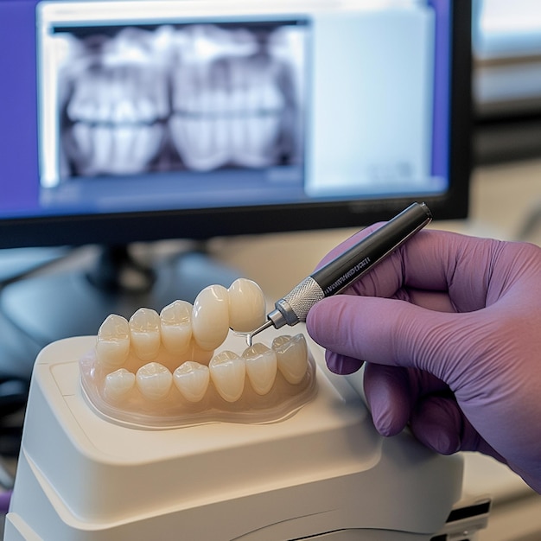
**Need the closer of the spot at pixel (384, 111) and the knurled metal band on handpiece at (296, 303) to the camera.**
That would be the knurled metal band on handpiece at (296, 303).

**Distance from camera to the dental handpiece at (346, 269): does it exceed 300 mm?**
Yes.

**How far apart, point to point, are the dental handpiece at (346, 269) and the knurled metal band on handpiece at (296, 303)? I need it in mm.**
~20 mm

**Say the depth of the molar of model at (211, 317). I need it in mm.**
365 mm.

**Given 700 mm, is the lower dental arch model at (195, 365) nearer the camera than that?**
Yes.

